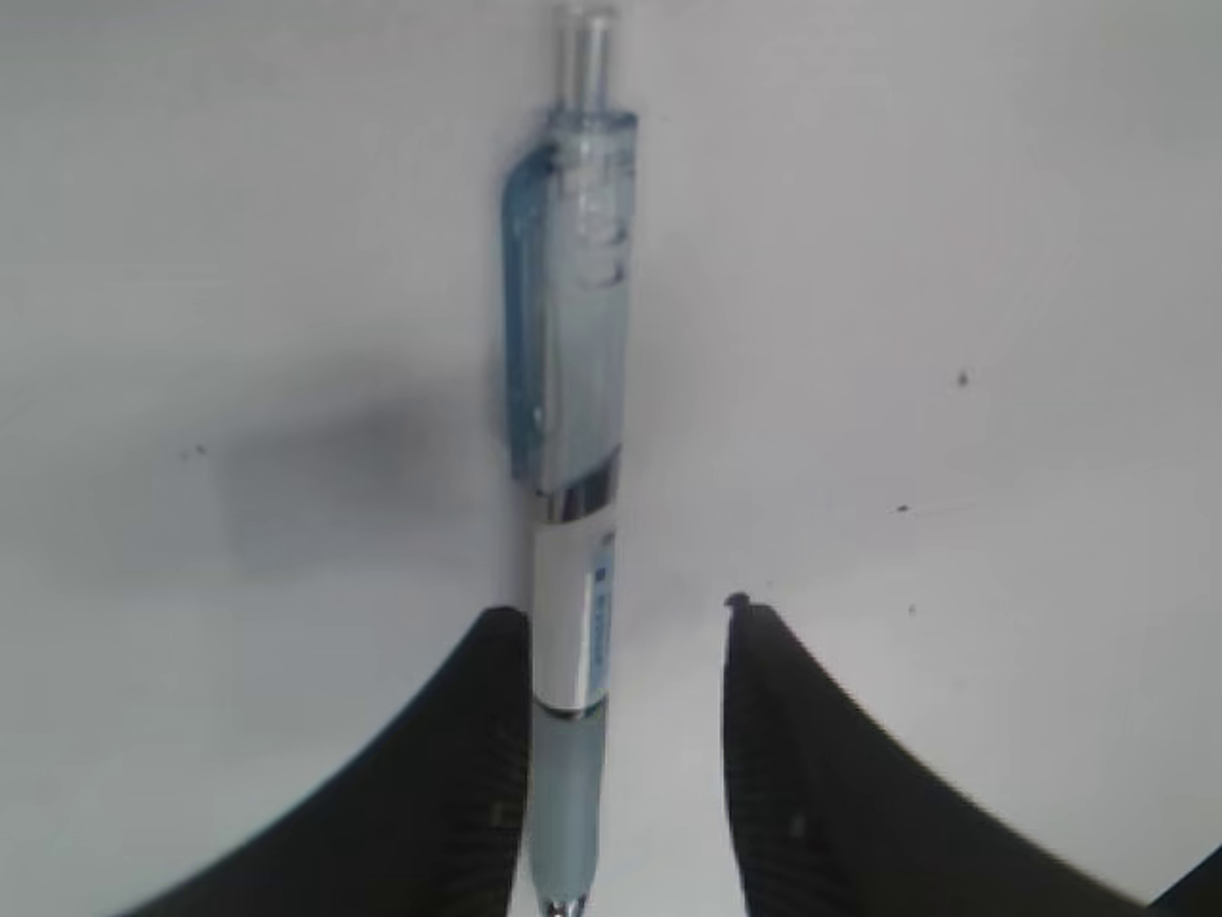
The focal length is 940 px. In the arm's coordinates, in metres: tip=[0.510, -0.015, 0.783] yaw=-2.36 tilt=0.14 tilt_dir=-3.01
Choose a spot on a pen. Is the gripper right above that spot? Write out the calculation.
Pen: at (568, 497)
Spot straight below the gripper: (617, 606)
Offset right in the picture ≈ -0.006 m
Offset up in the picture ≈ 0.019 m
Picture right, in the arm's axes = (cos(yaw), sin(yaw)) = (cos(-2.36), sin(-2.36)) = (-0.710, -0.704)
Picture up, in the arm's axes = (-sin(yaw), cos(yaw)) = (0.704, -0.710)
Move = offset right × picture right + offset up × picture up = -0.006 × (-0.710, -0.704) + 0.019 × (0.704, -0.710) = (0.018, -0.009) m
Target = tip + move = (0.510, -0.015) + (0.018, -0.009) = (0.528, -0.024) m
Distance to move = √(0.018² + (-0.009)²) = 0.02012 m
Lined up (within 0.02 m)? 0.02012 ≥ 0.02, so no
